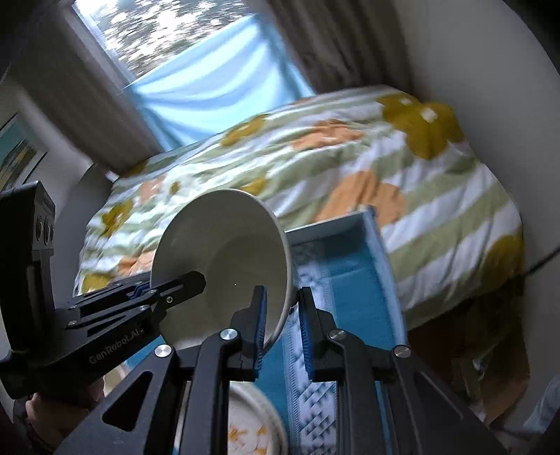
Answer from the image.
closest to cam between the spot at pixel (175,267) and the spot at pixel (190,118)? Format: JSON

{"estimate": "spot at pixel (175,267)"}

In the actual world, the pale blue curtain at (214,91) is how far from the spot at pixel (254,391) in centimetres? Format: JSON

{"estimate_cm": 146.6}

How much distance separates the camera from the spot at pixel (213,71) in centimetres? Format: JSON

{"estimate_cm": 96.9}

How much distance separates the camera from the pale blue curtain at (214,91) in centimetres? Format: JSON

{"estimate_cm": 108.0}

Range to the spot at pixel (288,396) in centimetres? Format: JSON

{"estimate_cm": 21.6}

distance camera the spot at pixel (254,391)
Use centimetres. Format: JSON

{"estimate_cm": 19.6}

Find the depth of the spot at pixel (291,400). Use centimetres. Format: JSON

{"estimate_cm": 21.1}

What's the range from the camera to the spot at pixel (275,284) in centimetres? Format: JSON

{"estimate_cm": 13.8}

